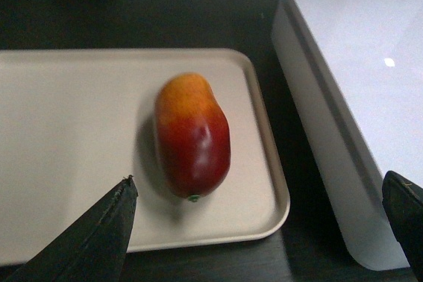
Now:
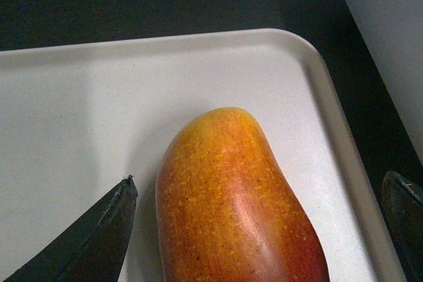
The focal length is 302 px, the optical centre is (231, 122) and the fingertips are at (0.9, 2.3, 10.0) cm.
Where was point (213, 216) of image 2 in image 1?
[182, 115]
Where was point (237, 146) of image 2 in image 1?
[196, 87]
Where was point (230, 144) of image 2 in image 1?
[193, 86]
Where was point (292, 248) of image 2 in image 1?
[216, 129]
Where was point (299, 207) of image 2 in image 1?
[223, 115]
